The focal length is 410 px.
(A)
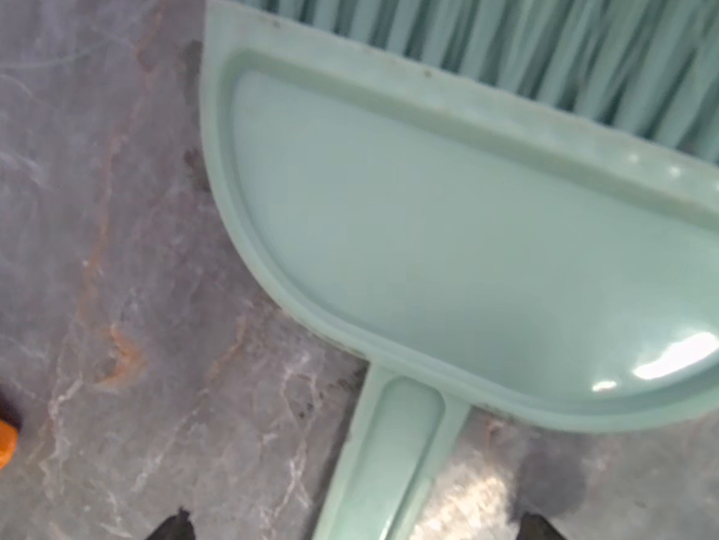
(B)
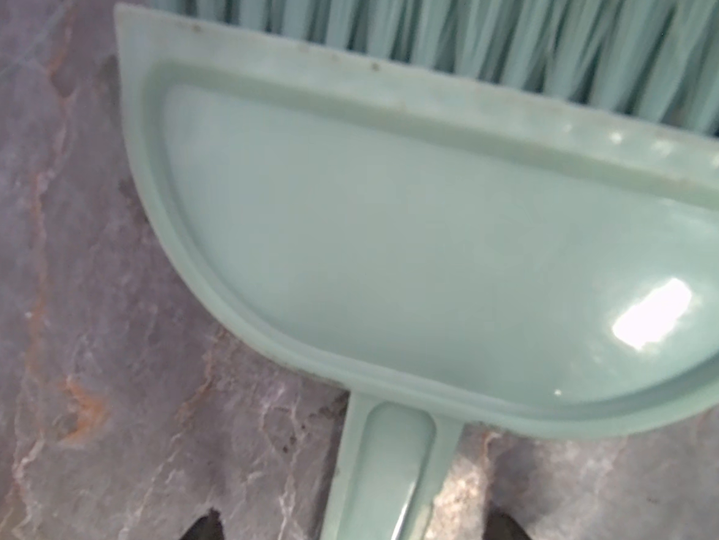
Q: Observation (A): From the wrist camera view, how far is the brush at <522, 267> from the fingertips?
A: 6.8 centimeters away.
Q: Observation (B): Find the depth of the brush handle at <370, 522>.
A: The camera is 9.6 centimeters from the brush handle at <370, 522>.
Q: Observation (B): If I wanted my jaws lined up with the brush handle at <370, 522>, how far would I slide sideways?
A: Roughly 0.5 centimeters to the right.
